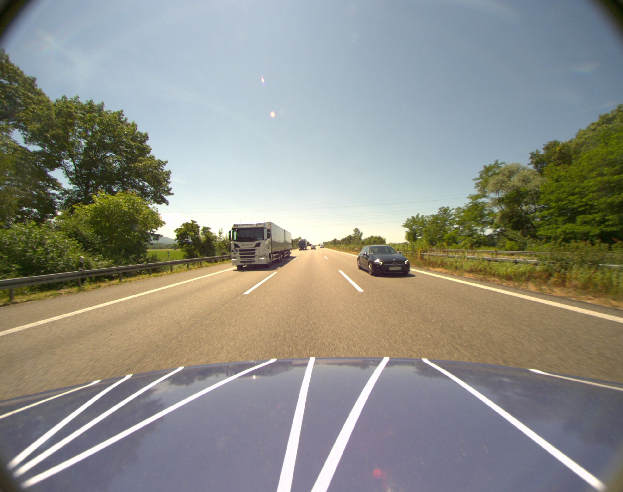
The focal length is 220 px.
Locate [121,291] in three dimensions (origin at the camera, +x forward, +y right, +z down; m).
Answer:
(9.30, -8.13, 1.81)

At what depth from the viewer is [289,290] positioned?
829 centimetres

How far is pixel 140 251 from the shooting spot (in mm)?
15805

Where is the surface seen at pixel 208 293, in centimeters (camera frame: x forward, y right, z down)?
(808, -384, 167)

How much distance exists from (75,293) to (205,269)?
8561 millimetres

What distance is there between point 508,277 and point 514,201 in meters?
37.5

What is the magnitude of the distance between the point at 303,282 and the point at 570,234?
120ft

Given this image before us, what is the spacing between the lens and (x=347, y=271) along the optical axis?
12901 millimetres

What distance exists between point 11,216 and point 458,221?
61806mm

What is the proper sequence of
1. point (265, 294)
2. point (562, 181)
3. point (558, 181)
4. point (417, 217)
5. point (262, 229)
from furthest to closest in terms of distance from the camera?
point (417, 217), point (558, 181), point (562, 181), point (262, 229), point (265, 294)

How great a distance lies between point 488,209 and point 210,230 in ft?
160

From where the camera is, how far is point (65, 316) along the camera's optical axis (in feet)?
19.0

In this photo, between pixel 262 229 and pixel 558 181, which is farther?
pixel 558 181

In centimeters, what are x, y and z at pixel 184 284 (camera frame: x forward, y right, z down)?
(1043, -613, 170)

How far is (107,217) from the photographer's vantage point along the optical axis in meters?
14.4

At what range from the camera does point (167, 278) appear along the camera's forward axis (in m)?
13.0

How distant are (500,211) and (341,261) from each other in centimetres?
4161

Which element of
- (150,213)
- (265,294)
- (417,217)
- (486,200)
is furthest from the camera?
(417,217)

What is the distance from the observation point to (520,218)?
38.0 metres

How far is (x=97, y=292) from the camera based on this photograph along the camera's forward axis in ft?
30.1

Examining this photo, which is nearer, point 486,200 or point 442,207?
point 486,200

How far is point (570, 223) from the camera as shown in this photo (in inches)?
1071
